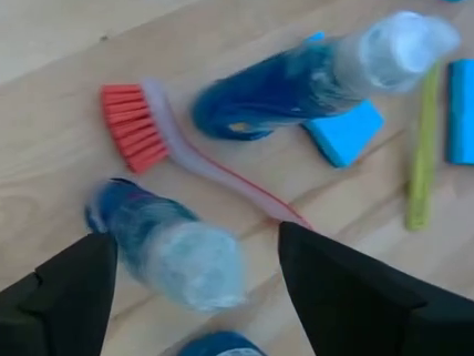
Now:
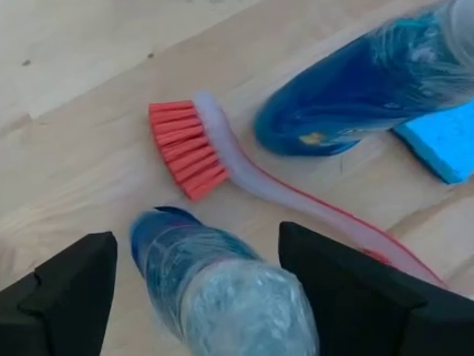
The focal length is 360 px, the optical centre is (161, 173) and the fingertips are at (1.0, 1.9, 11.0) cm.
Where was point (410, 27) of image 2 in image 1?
[315, 53]
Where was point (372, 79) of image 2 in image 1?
[285, 88]
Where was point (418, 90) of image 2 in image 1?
[315, 101]
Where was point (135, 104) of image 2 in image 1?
[88, 83]
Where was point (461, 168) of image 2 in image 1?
[346, 155]
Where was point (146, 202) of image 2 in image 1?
[96, 172]
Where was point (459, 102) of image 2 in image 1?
[340, 111]
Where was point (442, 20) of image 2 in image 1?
[334, 54]
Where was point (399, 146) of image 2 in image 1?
[304, 136]
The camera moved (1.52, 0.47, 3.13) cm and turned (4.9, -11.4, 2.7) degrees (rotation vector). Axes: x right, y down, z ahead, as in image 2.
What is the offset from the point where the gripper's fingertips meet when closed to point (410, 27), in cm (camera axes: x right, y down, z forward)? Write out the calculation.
Same point in image 1: (315, 53)
Lens distortion: small
With the camera's turn undone = (315, 53) rotated by (-4.9, 11.4, -2.7) degrees = (397, 66)
Shift in y = 66 − 27 = 39 px
Pixels from centre = 66 − 173 = -107 px
Depth = (focal length × move down − pixels from centre × move ahead) / shift = (360 × 0.47 − (-107) × 3.13) / 39 = (169.2 − (-334.91)) / 39 = 504.11 / 39 = 12.9 cm
Right of the camera ≈ 9.1 cm
Down from the camera ≈ -5.3 cm
From the fingertips = (right, down, depth) − fingertips = (9.1, -5.3, 12.9) − (1.0, 1.9, 11.0) = (8.1, -7.2, 1.9) cm
Between the fingers? no
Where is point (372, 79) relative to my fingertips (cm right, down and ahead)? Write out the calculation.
Same point in image 1: (285, 88)
Lens distortion: small
With the camera's turn undone = (285, 88) rotated by (-4.9, 11.4, -2.7) degrees = (365, 106)
Shift in y = 106 − 79 = 27 px
Pixels from centre = 106 − 173 = -67 px
Depth = (focal length × move down − pixels from centre × move ahead) / shift = (360 × 0.47 − (-67) × 3.13) / 27 = (169.2 − (-209.71)) / 27 = 378.91 / 27 = 14.0 cm
Right of the camera = (x − centre x) × depth / focal length = (372 − 161) × 14.0 / 360 = 8.2 cm
Down from the camera = (y − centre y) × depth / focal length = (79 − 173) × 14.0 / 360 = -3.7 cm
From the fingertips = (right, down, depth) − fingertips = (8.2, -3.7, 14.0) − (1.0, 1.9, 11.0) = (7.2, -5.6, 3.0) cm
Between the fingers? no
